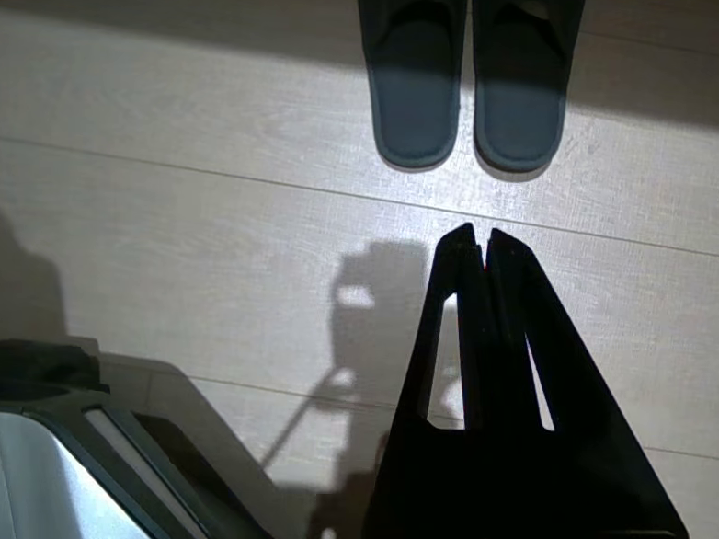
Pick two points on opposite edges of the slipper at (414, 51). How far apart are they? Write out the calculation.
Physical span ≈ 9.2 cm
Edges: (364, 51), (461, 51)
Span in the image = 461 - 364 = 97 px
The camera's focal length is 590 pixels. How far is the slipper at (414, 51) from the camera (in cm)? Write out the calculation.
Distance = focal length * physical span / span in the image = 590 * 9.2 / 97 = 56.0 cm
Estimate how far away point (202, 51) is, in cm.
56.8
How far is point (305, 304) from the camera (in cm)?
56.4
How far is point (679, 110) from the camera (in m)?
0.578
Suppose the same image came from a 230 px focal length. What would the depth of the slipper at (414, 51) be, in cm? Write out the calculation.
Distance = focal length * physical span / span in the image = 230 * 9.2 / 97 = 21.8 cm
